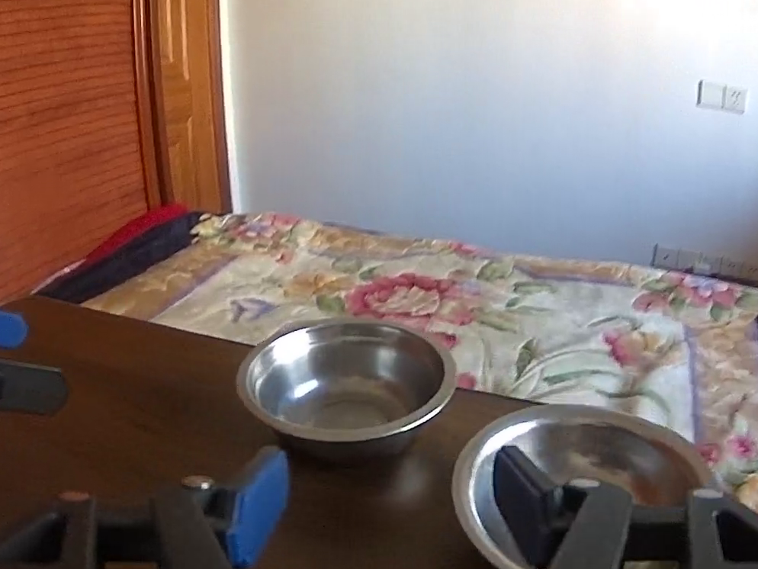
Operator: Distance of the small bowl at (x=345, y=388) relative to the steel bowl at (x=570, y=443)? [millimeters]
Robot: Looks like 150 millimeters.
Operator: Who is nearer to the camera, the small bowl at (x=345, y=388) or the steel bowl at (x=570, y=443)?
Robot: The nearer one is the steel bowl.
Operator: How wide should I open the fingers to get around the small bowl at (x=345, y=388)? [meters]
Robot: It measures about 0.12 meters.
